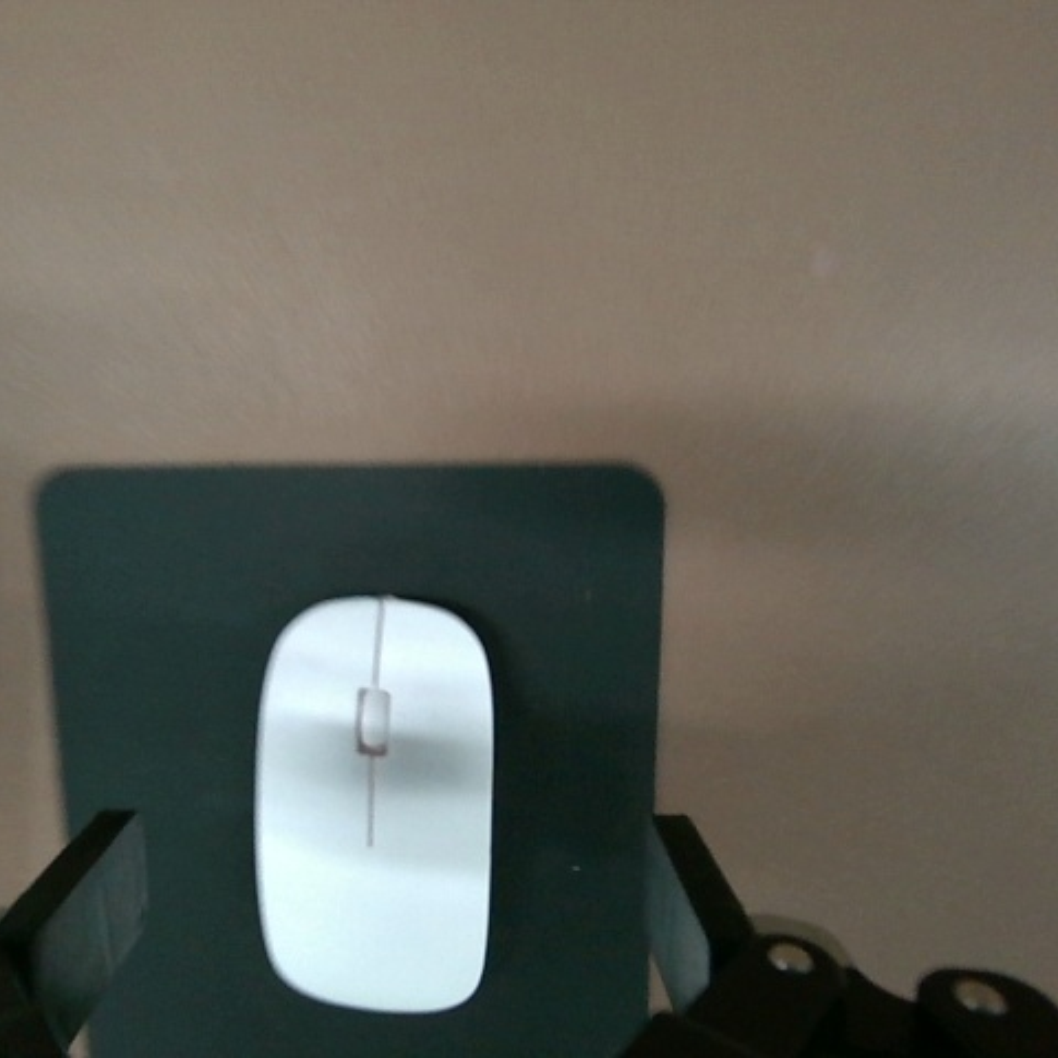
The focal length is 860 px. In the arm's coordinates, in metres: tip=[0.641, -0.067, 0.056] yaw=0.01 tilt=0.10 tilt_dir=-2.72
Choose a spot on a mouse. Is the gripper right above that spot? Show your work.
Mouse: at (375, 743)
Going straight down, the gripper lands at: (424, 764)
Error right in the image ≈ -0.012 m
Error up in the image ≈ 0.005 m
Image right, in the arm's axes = (cos(yaw), sin(yaw)) = (cos(0.01), sin(0.01)) = (1.000, 0.010)
Image up, in the arm's axes = (-sin(yaw), cos(yaw)) = (-0.010, 1.000)
Move = error right · image right + error up · image up = -0.012 · (1.000, 0.010) + 0.005 · (-0.010, 1.000) = (-0.012, 0.005) m
Goal = tip + move = (0.641, -0.067) + (-0.012, 0.005) = (0.629, -0.062) m
Distance to move = √((-0.012)² + 0.005²) = 0.013 m
Lined up (within 0.02 m)? 0.013 < 0.02, so yes
